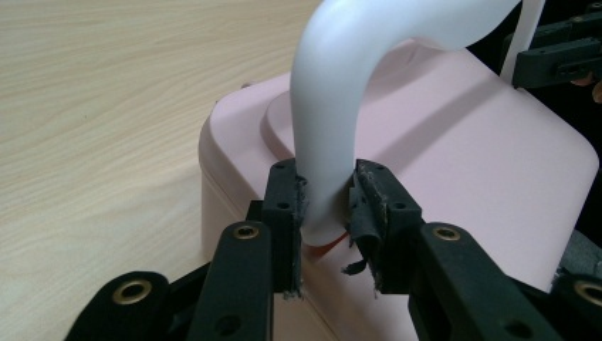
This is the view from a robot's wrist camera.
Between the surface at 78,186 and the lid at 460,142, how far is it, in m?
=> Around 0.277 meters.
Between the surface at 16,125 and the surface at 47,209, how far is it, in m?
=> Around 0.088 meters.
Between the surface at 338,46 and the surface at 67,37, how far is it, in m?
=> Around 0.375 meters.
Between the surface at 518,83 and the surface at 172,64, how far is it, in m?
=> Around 0.330 meters.
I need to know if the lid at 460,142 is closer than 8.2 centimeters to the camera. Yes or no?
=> No
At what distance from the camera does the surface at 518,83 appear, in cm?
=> It's roughly 20.3 centimeters from the lens.
